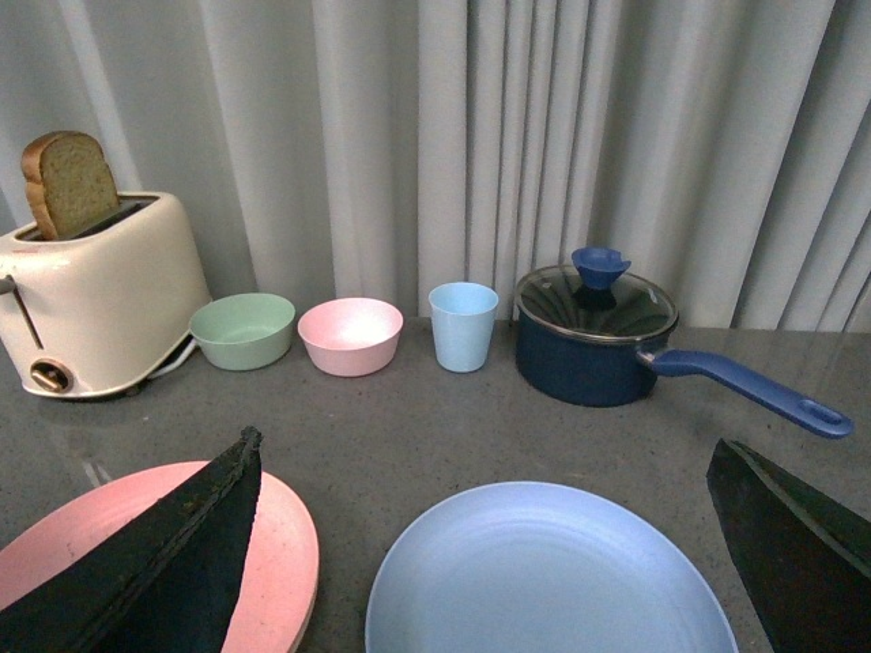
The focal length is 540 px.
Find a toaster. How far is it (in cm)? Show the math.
Pixel: (98, 305)
Endpoints: (79, 235), (130, 387)
Size in pixels = √((130 − 79)² + (387 − 235)²) = 160 px
Real size ≈ 15.5 cm
Depth = focal length × real size ÷ size in pixels = 540 × 15.5 ÷ 160 = 52.3 cm
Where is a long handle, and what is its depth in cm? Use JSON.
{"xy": [791, 404], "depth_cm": 41.3}
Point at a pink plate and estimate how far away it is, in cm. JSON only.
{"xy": [279, 578], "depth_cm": 36.3}
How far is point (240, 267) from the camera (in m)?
0.73
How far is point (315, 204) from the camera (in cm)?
67.1
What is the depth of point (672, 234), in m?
0.67
